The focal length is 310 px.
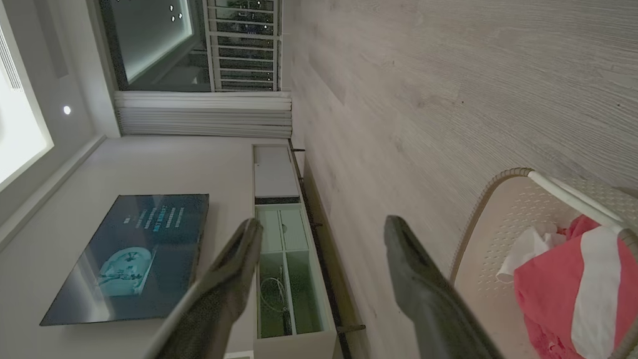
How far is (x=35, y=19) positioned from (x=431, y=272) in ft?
14.649

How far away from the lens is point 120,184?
9.577 ft

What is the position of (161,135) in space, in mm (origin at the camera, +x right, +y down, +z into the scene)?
(-2029, -568, 3997)

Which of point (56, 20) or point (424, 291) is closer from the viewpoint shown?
point (424, 291)

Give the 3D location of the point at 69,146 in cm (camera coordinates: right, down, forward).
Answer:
(-272.0, -36.0, 334.4)

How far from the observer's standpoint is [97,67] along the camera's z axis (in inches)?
142.03

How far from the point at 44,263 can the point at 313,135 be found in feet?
6.858

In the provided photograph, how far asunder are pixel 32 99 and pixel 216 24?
2201mm

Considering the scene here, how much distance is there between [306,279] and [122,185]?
213.3cm

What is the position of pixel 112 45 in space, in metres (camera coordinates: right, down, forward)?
(-2.703, -1.755, 3.995)

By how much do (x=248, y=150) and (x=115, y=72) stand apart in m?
2.131

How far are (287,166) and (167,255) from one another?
3.685ft

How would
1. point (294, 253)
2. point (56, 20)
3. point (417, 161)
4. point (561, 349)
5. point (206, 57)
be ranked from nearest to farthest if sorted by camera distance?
point (561, 349), point (417, 161), point (294, 253), point (56, 20), point (206, 57)

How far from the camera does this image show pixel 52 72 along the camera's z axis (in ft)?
10.585

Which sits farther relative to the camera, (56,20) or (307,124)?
(56,20)

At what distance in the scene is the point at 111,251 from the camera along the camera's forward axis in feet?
6.616

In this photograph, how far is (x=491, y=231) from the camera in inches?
18.86

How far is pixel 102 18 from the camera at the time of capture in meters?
3.793

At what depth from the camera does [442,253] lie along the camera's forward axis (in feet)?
2.696

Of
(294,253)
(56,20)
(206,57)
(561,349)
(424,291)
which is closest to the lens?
(424,291)

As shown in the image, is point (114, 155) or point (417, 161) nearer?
point (417, 161)

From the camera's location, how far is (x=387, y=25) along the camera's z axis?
1.115 metres

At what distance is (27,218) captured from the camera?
2405 millimetres
